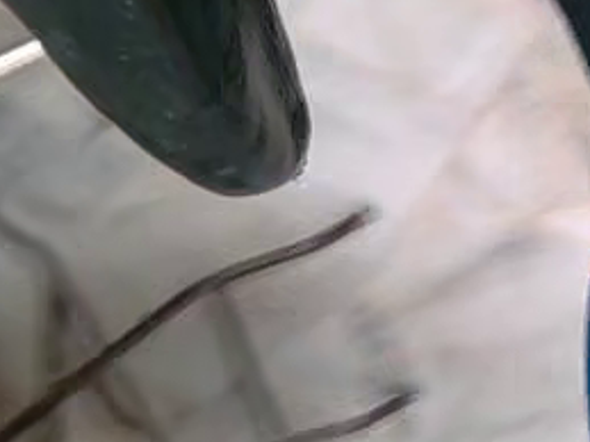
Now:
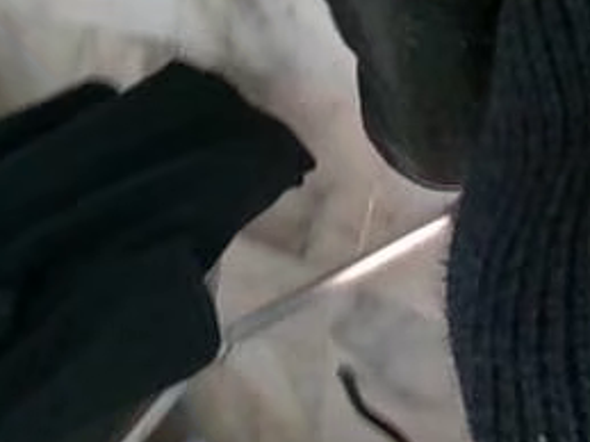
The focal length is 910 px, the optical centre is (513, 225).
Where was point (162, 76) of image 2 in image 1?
out of view
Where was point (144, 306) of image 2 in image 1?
out of view
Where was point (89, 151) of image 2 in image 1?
out of view
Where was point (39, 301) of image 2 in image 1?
out of view
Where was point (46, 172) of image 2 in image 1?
out of view
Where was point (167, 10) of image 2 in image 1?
out of view
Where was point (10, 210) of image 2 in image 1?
out of view
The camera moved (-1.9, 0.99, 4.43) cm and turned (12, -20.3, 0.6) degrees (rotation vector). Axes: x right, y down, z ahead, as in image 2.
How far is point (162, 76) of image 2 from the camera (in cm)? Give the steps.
In image 1: out of view, so can't triangulate
Depth ≈ 96.8 cm
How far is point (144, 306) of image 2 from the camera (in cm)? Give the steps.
In image 1: out of view, so can't triangulate
Depth ≈ 83.7 cm
